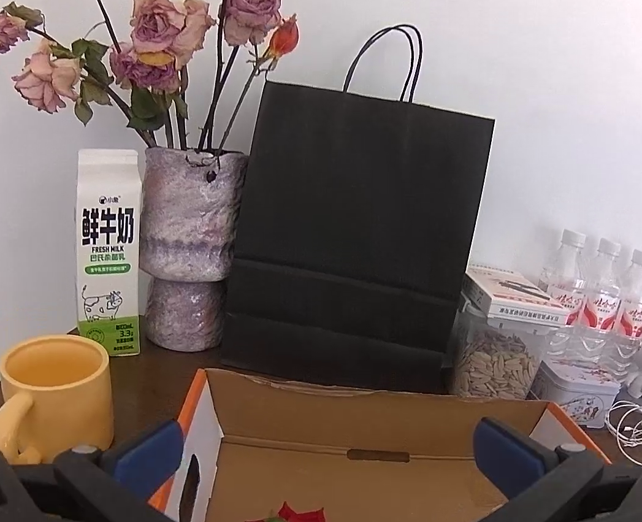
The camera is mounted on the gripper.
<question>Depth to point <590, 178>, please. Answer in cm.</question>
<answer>55.6</answer>
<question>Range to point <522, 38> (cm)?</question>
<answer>52.8</answer>
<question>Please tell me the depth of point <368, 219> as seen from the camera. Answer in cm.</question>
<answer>49.0</answer>
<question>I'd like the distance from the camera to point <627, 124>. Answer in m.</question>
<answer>0.533</answer>
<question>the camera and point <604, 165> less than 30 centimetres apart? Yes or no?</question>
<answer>No.</answer>
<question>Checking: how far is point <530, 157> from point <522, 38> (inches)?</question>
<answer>6.6</answer>
